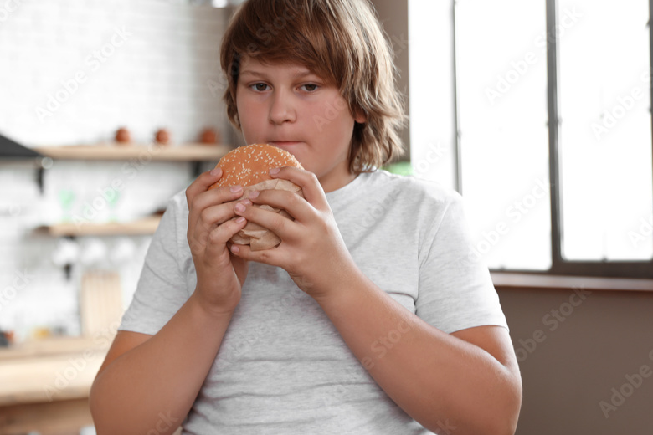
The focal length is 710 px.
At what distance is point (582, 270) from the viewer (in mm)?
2956

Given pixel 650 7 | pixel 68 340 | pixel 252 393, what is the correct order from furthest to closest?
1. pixel 68 340
2. pixel 650 7
3. pixel 252 393

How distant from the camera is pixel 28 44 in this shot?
4.44m

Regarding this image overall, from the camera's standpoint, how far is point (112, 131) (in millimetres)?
4720

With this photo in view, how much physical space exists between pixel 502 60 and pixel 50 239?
2.95 meters

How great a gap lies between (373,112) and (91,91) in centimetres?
398

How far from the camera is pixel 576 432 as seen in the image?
2.54 meters

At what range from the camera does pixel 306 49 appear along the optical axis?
96 cm

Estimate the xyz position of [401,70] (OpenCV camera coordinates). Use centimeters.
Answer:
(38, -75, 361)

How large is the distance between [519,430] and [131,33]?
141 inches

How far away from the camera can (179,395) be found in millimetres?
925

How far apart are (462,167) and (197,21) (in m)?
2.38

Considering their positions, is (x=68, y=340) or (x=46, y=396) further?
(x=68, y=340)

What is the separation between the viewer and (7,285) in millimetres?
4311

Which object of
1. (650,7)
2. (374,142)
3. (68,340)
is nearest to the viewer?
(374,142)

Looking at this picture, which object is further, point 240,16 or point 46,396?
point 46,396

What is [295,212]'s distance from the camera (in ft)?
2.77

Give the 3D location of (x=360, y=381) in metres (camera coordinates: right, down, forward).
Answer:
(0.04, 0.21, 0.92)

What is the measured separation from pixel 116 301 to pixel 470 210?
2355 millimetres

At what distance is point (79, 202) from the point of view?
14.9 feet

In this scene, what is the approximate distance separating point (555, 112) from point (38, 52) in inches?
127

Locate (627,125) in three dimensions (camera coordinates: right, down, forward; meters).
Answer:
(1.19, -0.36, 2.83)

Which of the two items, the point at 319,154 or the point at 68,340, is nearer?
the point at 319,154
